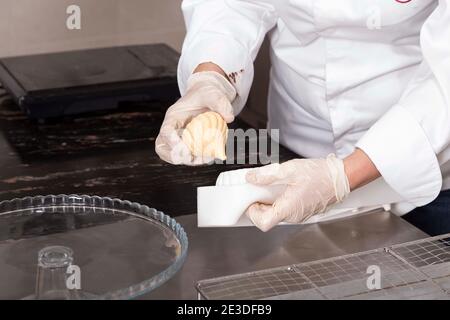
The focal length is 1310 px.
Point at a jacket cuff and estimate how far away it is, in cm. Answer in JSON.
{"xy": [404, 156], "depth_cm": 188.8}
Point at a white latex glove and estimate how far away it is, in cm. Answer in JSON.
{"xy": [298, 190], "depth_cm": 183.0}
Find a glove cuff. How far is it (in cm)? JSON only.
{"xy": [213, 81], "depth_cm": 205.6}
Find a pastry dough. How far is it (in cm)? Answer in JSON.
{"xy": [207, 136], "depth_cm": 189.5}
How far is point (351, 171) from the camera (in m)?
1.87
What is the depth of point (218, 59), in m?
2.13
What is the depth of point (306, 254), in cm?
183.5
